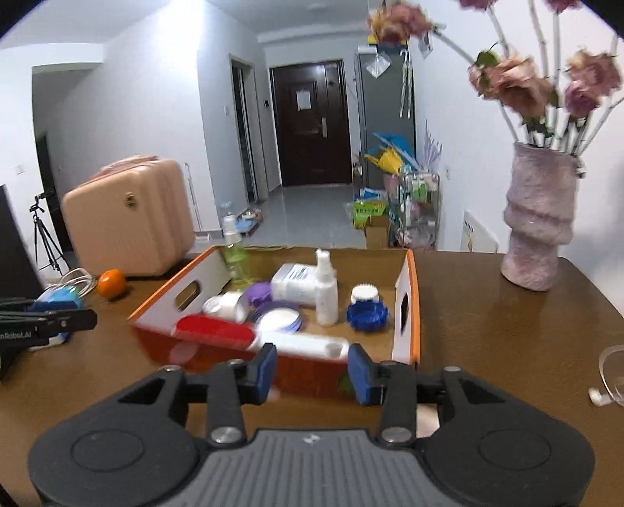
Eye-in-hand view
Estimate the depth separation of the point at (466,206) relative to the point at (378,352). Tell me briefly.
Estimated 0.96 metres.

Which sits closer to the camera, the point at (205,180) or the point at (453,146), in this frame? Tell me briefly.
The point at (453,146), by the look of it.

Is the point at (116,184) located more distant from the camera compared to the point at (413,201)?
no

